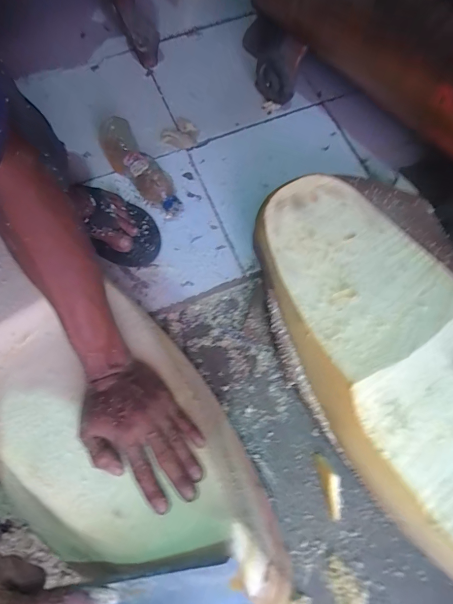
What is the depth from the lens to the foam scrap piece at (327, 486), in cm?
49.5
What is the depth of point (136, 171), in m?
0.602
